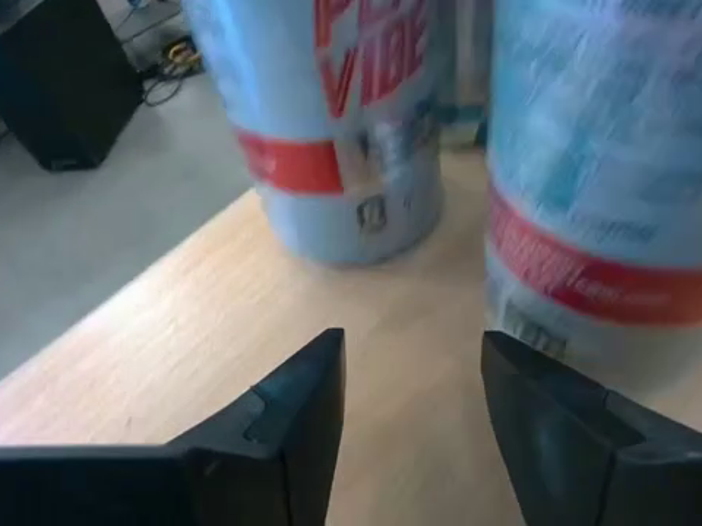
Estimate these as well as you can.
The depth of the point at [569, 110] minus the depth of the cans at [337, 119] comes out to -4.1 centimetres.
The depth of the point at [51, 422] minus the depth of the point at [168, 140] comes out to -198.0 centimetres.
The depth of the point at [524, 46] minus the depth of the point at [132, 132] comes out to -213.6 centimetres.
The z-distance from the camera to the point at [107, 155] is 209.9 centimetres.
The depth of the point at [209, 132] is 210.0 centimetres.
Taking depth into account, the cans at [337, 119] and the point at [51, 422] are 10.8 centimetres apart.
